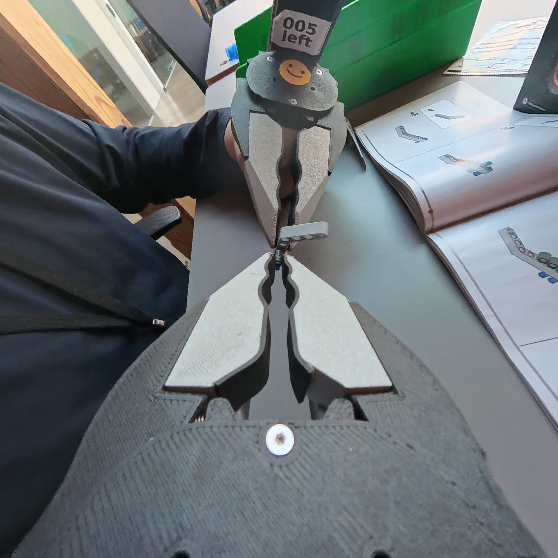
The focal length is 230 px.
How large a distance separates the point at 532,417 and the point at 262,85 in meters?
0.267

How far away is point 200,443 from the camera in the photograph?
0.049m

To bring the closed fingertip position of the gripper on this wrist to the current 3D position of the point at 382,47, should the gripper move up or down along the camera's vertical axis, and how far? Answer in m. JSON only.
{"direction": "up", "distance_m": 0.251}

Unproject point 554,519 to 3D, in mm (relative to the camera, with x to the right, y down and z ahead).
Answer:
(122, 106, 103)

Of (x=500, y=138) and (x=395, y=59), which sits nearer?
(x=500, y=138)

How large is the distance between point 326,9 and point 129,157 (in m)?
0.302

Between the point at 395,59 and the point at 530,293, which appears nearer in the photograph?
the point at 530,293

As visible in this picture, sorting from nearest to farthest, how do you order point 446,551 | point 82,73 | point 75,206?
point 446,551, point 75,206, point 82,73

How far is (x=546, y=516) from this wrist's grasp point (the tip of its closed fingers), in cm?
17.6

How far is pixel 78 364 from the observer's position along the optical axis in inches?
8.16

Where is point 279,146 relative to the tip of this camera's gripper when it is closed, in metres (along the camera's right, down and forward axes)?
(0.001, -0.083, 0.020)

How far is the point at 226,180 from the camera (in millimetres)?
324

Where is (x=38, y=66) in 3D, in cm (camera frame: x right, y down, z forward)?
(-62.5, -55.3, 60.9)

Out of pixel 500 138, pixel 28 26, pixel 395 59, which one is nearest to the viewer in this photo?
pixel 500 138

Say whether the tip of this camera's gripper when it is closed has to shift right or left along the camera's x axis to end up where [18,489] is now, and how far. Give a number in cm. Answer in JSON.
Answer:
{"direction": "left", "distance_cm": 17.8}

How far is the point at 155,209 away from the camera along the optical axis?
2.782 ft

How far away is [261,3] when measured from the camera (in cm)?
95.5

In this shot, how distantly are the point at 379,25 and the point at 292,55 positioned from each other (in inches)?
5.74

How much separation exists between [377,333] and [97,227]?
0.314 meters

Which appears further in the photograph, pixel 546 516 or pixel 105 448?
pixel 546 516

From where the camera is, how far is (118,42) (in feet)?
11.151

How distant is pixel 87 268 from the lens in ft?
0.807

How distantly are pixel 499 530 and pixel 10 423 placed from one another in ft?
0.864

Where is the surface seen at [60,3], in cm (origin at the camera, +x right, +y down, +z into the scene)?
(-263.6, -332.7, 282.9)

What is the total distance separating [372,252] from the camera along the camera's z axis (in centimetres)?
20.4

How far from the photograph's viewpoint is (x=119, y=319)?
25.4cm

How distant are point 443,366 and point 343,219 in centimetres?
14.9
